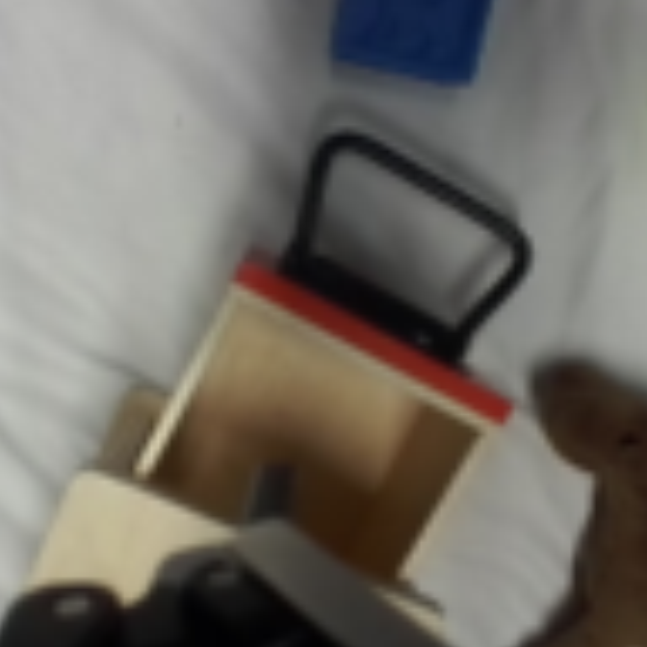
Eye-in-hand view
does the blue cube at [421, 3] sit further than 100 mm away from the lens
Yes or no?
yes
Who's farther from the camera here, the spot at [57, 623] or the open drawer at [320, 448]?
the open drawer at [320, 448]
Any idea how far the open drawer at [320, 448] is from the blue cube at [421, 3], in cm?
20.4 cm
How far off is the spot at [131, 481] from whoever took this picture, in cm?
33.2 cm
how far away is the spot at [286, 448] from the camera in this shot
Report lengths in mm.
396 mm
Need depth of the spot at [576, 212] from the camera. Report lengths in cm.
38.1 cm
